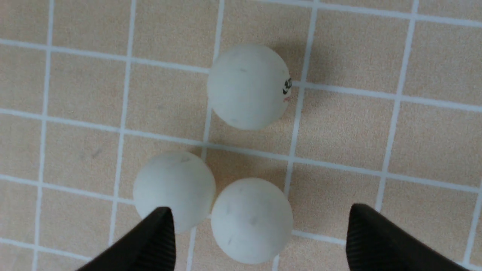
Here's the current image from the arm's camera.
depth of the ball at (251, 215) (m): 0.150
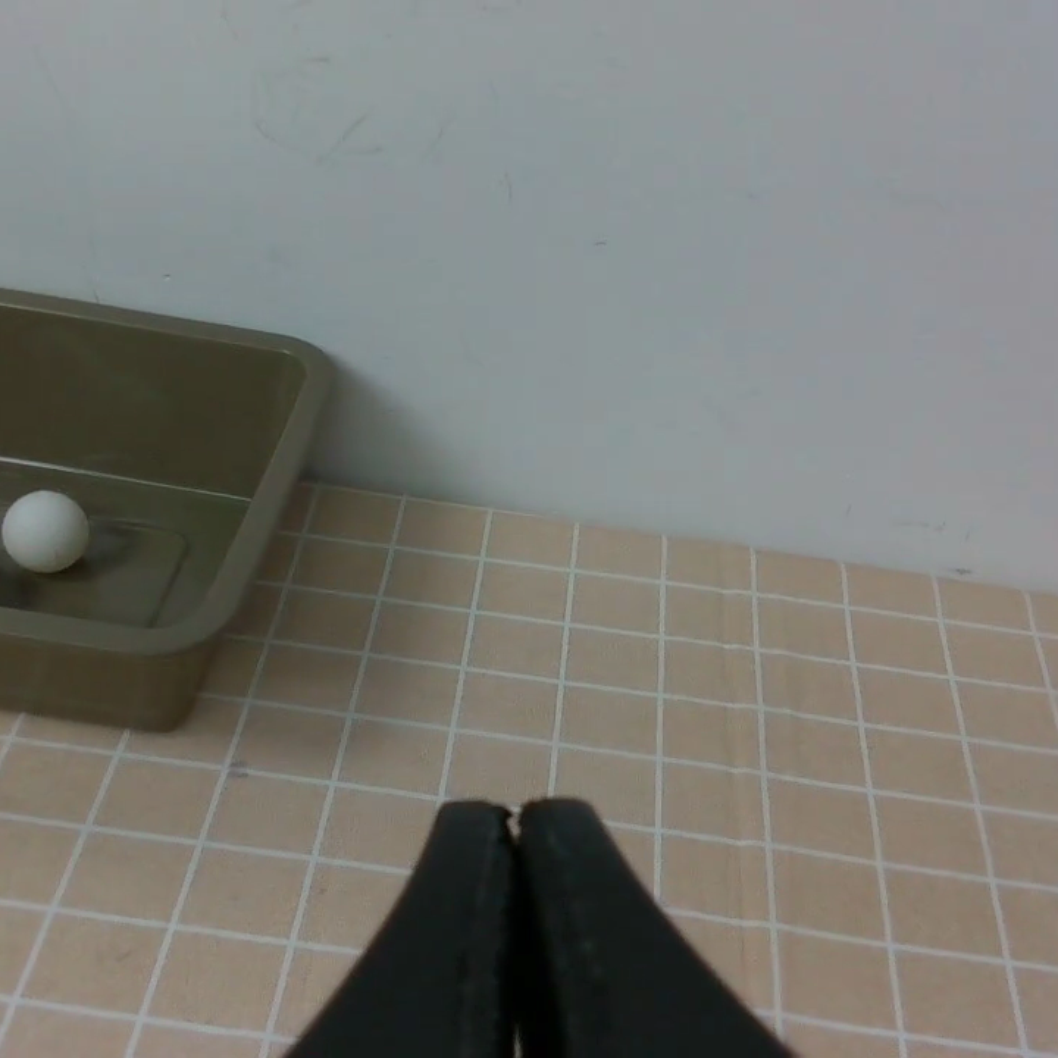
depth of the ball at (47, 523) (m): 0.641
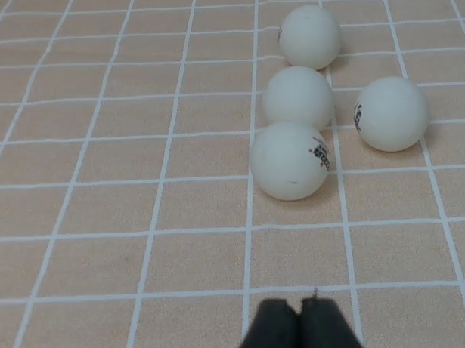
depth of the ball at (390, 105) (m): 0.354
